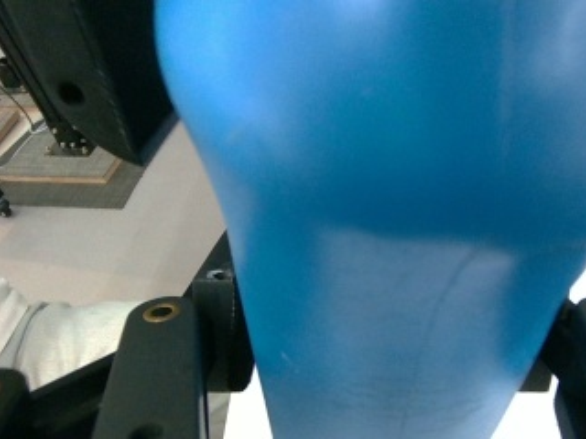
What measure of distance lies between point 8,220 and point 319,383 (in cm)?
154.7

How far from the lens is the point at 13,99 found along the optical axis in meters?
1.807

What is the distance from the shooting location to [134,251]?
1.187 meters

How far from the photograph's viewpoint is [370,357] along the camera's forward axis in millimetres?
61

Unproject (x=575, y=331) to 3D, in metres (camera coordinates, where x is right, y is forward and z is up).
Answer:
(0.051, 0.067, -0.020)

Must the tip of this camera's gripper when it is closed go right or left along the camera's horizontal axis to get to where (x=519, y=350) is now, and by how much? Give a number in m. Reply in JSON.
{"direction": "right", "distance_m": 0.019}

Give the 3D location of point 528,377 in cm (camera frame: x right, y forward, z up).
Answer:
(4.7, 7.6, -3.2)

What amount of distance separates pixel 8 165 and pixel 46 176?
0.185 metres

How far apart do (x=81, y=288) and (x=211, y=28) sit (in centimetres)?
123.6

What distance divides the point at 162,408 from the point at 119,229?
1303mm

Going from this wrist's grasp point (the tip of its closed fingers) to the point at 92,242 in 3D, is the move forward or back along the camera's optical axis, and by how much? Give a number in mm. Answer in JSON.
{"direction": "forward", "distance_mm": 1119}

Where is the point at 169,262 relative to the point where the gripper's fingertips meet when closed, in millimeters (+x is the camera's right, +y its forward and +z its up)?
(-361, 1034, -114)

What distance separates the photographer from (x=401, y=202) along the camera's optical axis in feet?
0.131

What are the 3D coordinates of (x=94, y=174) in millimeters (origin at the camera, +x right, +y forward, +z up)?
(-674, 1412, 153)

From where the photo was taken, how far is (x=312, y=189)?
4.2 cm

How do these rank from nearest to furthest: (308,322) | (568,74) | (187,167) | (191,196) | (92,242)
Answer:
1. (568,74)
2. (308,322)
3. (92,242)
4. (191,196)
5. (187,167)

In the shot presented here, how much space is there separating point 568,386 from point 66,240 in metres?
1.382

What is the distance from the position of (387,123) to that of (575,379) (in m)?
0.062

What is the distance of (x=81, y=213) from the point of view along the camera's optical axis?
132.0cm

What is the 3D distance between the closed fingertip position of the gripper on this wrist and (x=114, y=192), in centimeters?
140.0

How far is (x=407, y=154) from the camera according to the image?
0.123 feet

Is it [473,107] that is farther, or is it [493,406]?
[493,406]

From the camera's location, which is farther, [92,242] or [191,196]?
[191,196]

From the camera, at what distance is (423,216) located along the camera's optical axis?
0.041m

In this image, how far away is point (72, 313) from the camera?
0.432 metres

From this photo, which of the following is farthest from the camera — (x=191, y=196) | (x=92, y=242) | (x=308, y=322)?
(x=191, y=196)

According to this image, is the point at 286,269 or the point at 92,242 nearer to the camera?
the point at 286,269
